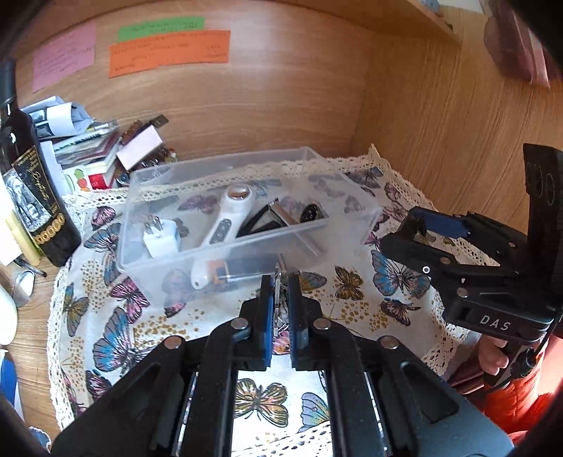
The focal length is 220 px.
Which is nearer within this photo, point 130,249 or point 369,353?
point 369,353

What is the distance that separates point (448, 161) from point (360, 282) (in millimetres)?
270

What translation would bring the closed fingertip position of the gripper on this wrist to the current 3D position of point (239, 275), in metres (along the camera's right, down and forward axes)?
(-0.039, 0.010, 0.063)

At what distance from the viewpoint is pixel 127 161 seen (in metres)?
0.25

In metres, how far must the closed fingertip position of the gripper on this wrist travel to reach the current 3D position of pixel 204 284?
0.09

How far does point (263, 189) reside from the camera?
1.128 feet

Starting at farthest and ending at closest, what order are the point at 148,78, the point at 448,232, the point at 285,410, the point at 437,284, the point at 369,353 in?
the point at 148,78 > the point at 448,232 > the point at 285,410 > the point at 437,284 > the point at 369,353

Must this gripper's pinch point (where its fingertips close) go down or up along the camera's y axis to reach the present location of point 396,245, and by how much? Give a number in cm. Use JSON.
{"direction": "up", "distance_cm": 2.2}

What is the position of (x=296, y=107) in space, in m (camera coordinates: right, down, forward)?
(0.030, -0.244, 0.391)

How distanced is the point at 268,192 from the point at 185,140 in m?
0.19

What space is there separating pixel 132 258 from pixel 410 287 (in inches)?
11.83

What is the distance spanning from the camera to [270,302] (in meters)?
0.09

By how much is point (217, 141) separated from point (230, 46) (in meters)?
0.18

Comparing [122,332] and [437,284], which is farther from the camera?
[122,332]

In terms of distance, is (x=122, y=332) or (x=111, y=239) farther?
(x=111, y=239)

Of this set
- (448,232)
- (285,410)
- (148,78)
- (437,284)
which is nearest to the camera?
(437,284)

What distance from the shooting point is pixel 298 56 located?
12.32 inches

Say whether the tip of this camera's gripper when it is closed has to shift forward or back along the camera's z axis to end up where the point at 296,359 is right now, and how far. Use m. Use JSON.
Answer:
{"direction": "back", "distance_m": 0.064}

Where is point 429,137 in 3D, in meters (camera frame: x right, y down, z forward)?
(0.270, -0.163, 0.302)

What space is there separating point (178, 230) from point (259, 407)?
220mm

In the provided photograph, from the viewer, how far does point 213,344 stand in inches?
2.50

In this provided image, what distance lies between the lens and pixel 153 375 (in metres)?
0.05

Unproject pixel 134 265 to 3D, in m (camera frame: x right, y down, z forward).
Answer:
(-0.105, 0.028, 0.127)

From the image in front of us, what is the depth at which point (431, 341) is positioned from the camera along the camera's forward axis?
168 mm

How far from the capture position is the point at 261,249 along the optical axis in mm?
176

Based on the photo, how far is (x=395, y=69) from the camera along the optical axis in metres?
0.31

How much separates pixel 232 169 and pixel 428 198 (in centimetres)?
35.1
